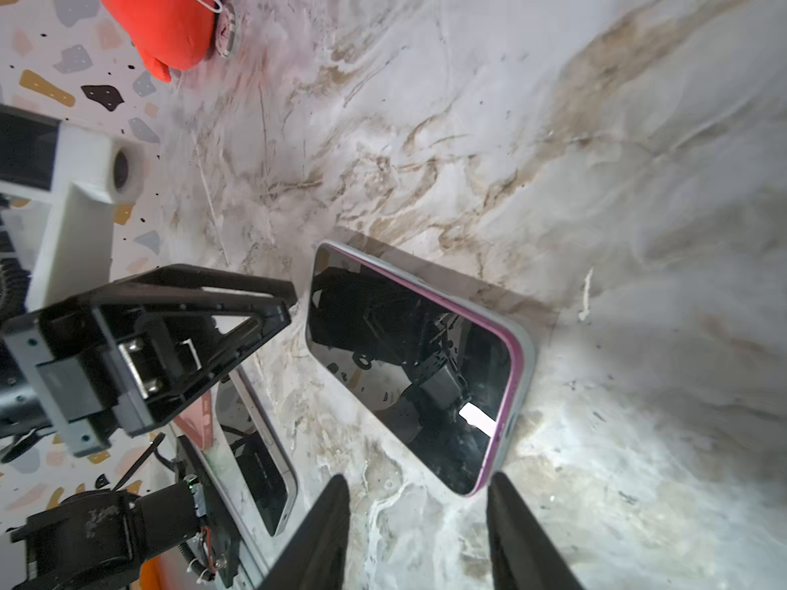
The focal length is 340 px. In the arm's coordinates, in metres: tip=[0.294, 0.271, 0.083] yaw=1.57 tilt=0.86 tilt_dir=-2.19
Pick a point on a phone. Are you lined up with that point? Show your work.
Phone: at (430, 358)
Spot straight below the gripper: (508, 433)
Gap right in the picture: about -0.036 m
Gap up in the picture: about 0.025 m
Picture right, in the arm's axes = (cos(yaw), sin(yaw)) = (cos(1.57), sin(1.57)) = (0.001, 1.000)
Picture up, in the arm's axes = (-sin(yaw), cos(yaw)) = (-1.000, 0.001)
Move = gap right * picture right + gap up * picture up = -0.036 * (0.001, 1.000) + 0.025 * (-1.000, 0.001) = (-0.025, -0.036) m
Goal = tip + move = (0.294, 0.271) + (-0.025, -0.036) = (0.269, 0.235) m
Length of the move = sqrt((-0.025)^2 + (-0.036)^2) = 0.044 m
Lined up (within 0.02 m)? 0.044 >= 0.02, so no
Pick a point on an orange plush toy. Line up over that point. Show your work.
Orange plush toy: at (169, 28)
Spot straight below the gripper: (508, 433)
Gap right in the picture: about -0.295 m
Gap up in the picture: about 0.269 m
Picture right, in the arm's axes = (cos(yaw), sin(yaw)) = (cos(1.57), sin(1.57)) = (0.001, 1.000)
Picture up, in the arm's axes = (-sin(yaw), cos(yaw)) = (-1.000, 0.001)
Move = gap right * picture right + gap up * picture up = -0.295 * (0.001, 1.000) + 0.269 * (-1.000, 0.001) = (-0.269, -0.295) m
Goal = tip + move = (0.294, 0.271) + (-0.269, -0.295) = (0.025, -0.024) m
Length of the move = sqrt((-0.269)^2 + (-0.295)^2) = 0.399 m
Lined up before the move (within 0.02 m)? 0.399 >= 0.02, so no
